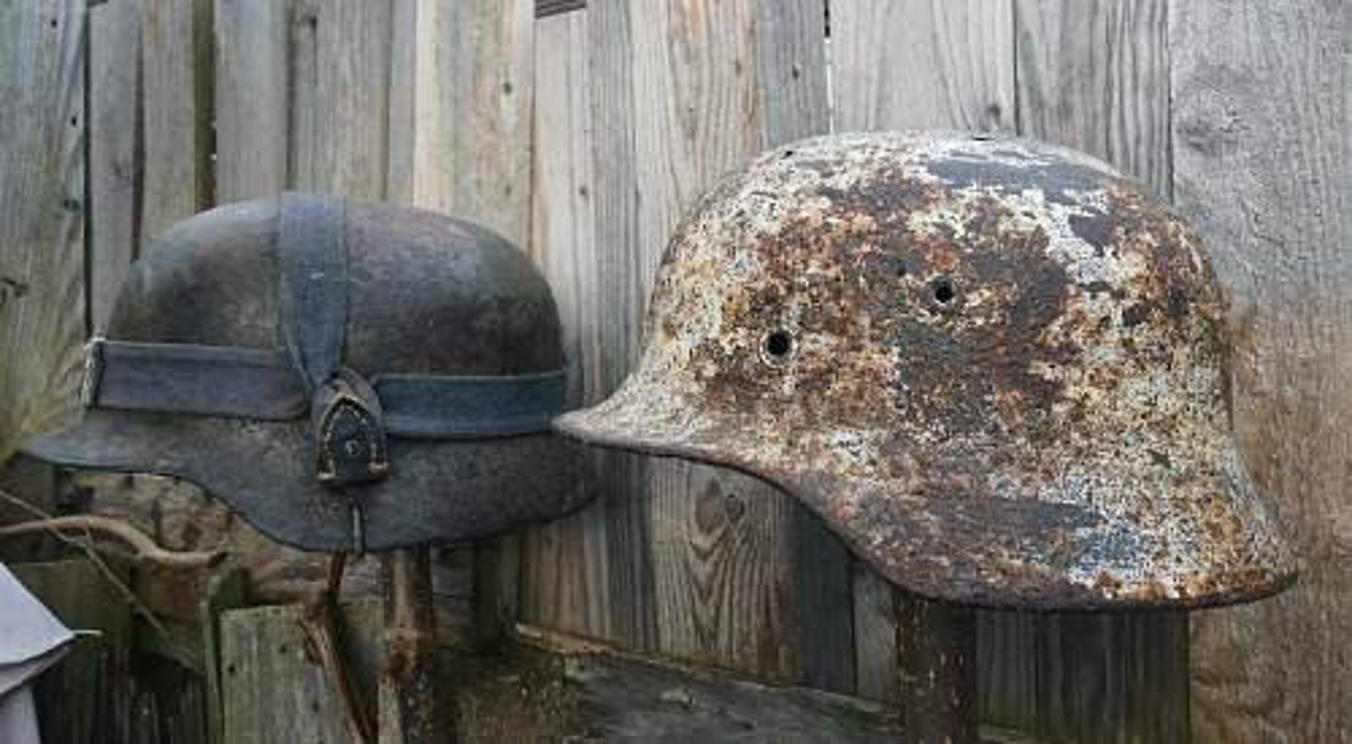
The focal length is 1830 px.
Which is more close to camera, the strap buckle at <350, 431> or the helmet brim at <977, 520>?
the helmet brim
Does the leather strap at <290, 399> measure wider than 50 millimetres across?
no
Set the gripper width for the strap buckle at <350, 431>: how wide is it?
33 millimetres
Which of the two, the helmet brim at <977, 520> or the strap buckle at <350, 431>, is bigger when measured along its longest axis?
the helmet brim
Estimate the camera's range to the leather strap at <290, 399>.
910 millimetres
